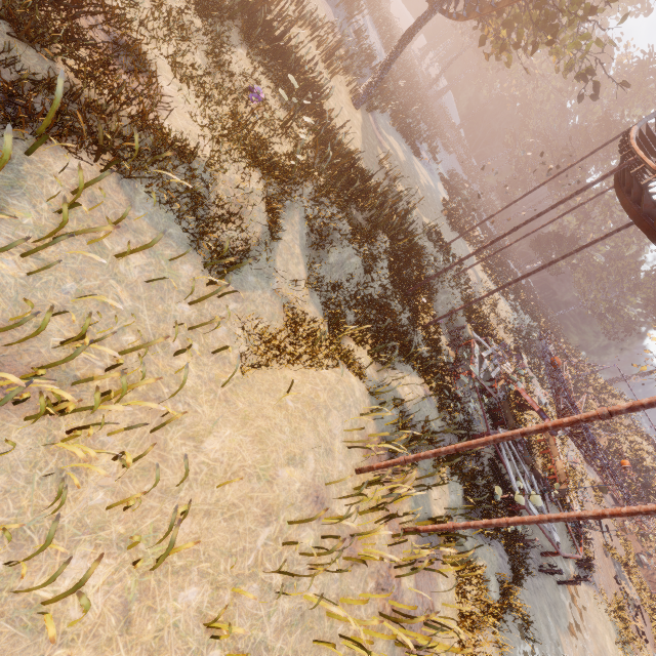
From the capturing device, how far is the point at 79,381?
477cm

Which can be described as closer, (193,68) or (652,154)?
(193,68)

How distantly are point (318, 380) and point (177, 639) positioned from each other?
5.61m

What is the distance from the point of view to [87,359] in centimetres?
519

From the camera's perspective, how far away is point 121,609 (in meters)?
4.20

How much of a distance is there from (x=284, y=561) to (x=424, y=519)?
6588 millimetres

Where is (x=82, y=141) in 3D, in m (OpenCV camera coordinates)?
(-3.99, -3.03, 5.34)

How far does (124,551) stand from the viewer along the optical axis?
15.0 feet

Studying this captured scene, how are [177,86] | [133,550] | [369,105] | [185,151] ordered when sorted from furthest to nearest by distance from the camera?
[369,105], [177,86], [185,151], [133,550]

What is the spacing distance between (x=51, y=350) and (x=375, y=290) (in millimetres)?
11368

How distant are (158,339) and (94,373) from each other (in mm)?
1080

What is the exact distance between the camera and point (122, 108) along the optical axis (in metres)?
6.62

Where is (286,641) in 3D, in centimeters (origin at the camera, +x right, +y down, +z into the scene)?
(-67, 509, 533)

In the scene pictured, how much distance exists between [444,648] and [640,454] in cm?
4311

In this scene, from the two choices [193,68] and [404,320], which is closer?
[193,68]

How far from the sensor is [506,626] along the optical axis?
10.7m

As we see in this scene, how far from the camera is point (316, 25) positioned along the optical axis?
18391mm

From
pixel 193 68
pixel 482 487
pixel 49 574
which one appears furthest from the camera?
pixel 482 487

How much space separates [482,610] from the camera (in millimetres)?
9742

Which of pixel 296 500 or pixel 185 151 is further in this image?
pixel 185 151

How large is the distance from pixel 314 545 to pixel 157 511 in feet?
9.77

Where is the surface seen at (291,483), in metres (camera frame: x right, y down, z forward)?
(-0.72, 3.09, 6.53)

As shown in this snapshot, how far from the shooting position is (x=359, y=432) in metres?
9.48
